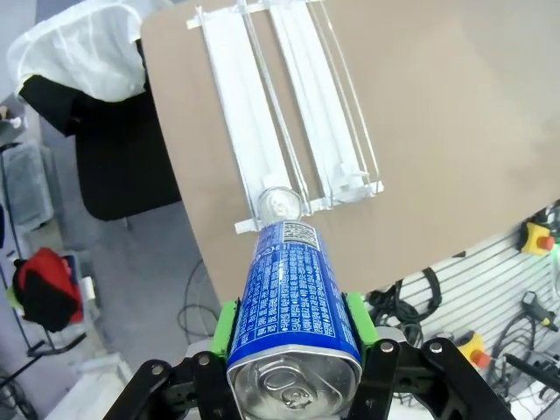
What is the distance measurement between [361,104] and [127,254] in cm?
127.6

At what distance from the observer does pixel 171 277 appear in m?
1.39

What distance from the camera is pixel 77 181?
130.6 cm

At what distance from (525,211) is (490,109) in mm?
231

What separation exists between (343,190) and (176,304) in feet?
3.85

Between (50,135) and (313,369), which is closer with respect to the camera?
(313,369)

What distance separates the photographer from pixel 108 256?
1.35 metres

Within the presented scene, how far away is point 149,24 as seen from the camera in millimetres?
445

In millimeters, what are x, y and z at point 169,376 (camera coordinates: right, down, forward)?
(-40, 51, 95)

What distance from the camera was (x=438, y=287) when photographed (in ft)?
2.23

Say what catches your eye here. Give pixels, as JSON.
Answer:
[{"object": "blue can", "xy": [294, 279]}]

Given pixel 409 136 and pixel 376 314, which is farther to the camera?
pixel 376 314

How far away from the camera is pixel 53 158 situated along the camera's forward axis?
127.1cm

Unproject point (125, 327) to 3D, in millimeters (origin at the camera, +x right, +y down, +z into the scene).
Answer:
(-803, 506, 1388)

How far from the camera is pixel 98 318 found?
1.37 m

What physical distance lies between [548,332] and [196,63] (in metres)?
1.22

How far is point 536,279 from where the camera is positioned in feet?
2.36

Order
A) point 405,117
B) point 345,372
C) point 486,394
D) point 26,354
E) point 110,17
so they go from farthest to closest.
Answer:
point 26,354
point 110,17
point 405,117
point 345,372
point 486,394
